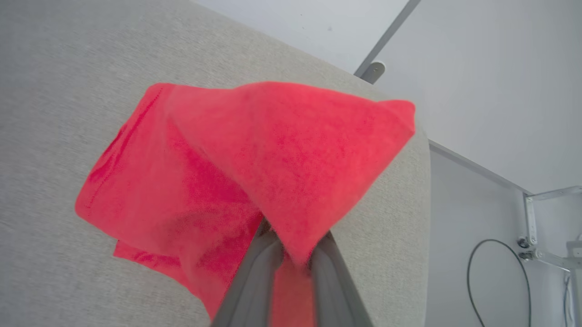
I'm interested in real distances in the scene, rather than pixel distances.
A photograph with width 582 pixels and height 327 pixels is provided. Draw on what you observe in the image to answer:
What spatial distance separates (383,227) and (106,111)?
342mm

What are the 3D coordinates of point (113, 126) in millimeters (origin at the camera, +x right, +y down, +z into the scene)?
(-174, -36, 219)

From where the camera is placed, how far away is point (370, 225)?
0.287 m

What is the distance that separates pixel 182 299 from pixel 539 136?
1.013 metres

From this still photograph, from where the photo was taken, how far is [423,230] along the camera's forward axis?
1.012ft

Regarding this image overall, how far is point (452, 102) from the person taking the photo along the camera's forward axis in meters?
0.618

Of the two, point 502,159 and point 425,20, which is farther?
point 502,159

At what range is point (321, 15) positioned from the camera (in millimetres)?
464

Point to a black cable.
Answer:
(519,262)

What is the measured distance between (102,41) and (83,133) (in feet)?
0.375

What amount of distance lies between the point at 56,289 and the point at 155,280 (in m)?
0.077

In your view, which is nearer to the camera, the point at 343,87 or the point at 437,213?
the point at 343,87

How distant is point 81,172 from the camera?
7.85 inches

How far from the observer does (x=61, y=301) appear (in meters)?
0.175

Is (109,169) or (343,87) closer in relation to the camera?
(109,169)

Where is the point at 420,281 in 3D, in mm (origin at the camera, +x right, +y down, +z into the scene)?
(168, 151, 281)

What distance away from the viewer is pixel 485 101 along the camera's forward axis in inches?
23.52

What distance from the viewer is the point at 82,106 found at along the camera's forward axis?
21.5 centimetres
